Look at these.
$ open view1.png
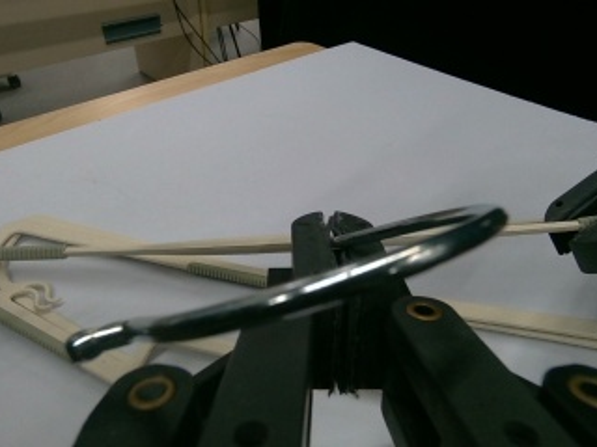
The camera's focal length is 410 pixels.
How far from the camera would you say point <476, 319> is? 0.236 m
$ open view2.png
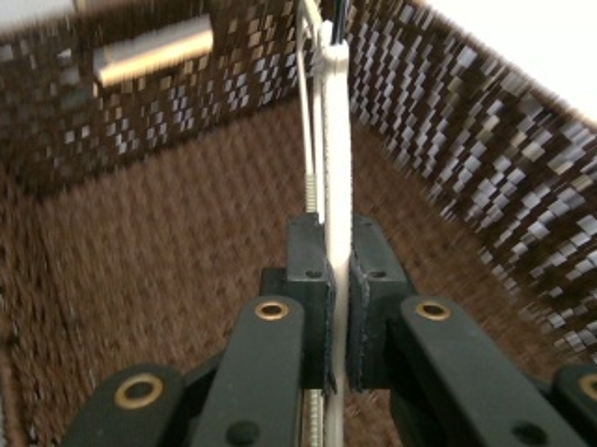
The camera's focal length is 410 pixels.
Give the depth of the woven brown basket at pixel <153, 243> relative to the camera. 0.273 m
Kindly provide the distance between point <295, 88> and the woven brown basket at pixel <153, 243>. 0.175 m
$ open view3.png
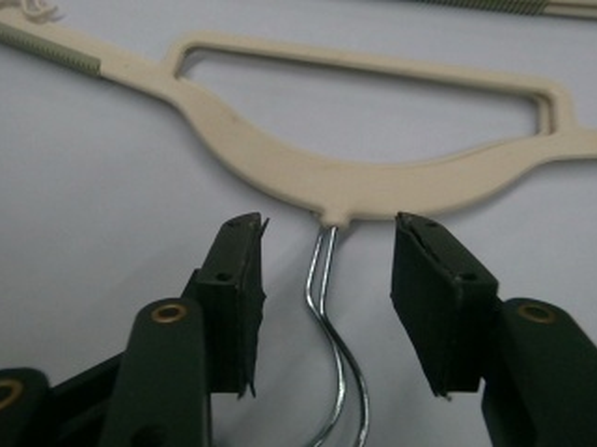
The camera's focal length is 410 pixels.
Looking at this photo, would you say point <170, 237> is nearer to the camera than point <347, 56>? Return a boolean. true
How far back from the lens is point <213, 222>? 0.138 m
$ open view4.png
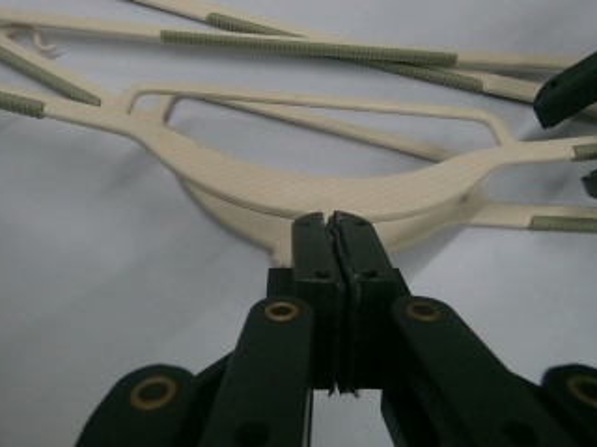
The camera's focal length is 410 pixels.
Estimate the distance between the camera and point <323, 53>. 0.210 m
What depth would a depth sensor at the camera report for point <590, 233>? 0.184 m
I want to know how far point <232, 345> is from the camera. 0.150 m
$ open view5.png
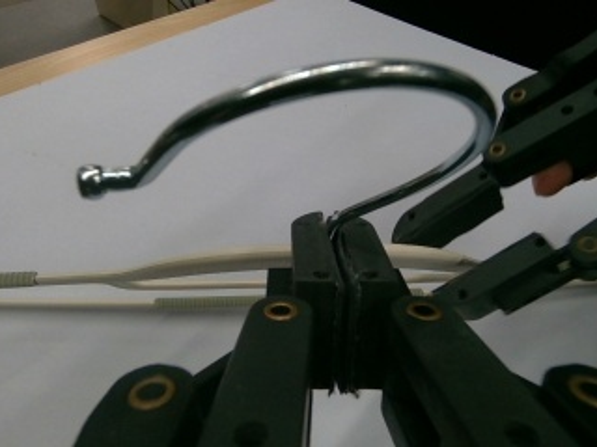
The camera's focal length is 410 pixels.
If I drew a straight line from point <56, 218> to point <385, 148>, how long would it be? 0.252 m
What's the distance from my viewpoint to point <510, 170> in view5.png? 0.146 m
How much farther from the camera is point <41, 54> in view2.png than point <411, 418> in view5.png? 0.156 m
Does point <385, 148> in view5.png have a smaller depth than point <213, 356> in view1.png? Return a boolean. false
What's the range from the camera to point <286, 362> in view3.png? 0.120 m
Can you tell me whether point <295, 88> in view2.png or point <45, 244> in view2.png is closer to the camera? point <45, 244> in view2.png
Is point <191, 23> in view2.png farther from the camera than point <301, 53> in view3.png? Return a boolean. true
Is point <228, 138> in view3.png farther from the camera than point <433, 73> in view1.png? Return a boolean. false
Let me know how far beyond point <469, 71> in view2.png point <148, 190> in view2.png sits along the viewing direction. 0.086 m
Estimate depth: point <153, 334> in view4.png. 0.148 m
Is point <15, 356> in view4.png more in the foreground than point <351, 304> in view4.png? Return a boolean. false
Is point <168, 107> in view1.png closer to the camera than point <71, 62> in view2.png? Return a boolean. false
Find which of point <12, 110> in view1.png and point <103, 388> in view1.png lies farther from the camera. point <12, 110> in view1.png
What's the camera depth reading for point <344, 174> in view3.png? 0.144 m
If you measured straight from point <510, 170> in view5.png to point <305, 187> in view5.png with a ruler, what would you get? 0.170 m
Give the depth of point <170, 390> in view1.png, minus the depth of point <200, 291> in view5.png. -0.178 m
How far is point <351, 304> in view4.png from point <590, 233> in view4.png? 0.163 m
